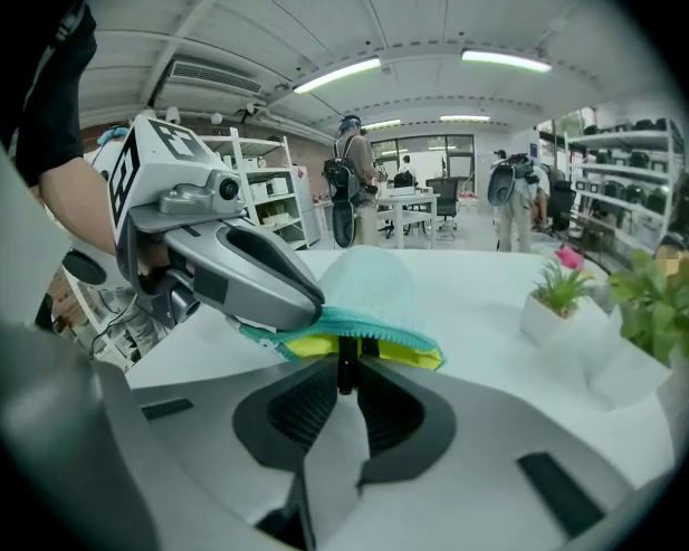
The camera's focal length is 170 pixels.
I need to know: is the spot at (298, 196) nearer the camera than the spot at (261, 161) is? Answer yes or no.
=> No.
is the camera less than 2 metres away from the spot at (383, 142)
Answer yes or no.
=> No.
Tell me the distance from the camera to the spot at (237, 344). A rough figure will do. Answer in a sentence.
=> The spot at (237, 344) has a depth from the camera of 0.2 metres.
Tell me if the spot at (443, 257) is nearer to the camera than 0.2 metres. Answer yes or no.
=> No.
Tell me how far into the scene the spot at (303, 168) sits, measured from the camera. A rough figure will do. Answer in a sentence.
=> The z-distance from the camera to the spot at (303, 168) is 2.9 metres.
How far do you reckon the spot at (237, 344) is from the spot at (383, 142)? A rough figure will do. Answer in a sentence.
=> A string stretched from the spot at (237, 344) to the spot at (383, 142) would measure 5.9 metres.
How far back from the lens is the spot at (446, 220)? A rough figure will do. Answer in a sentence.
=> The camera sees the spot at (446, 220) at a depth of 3.1 metres.
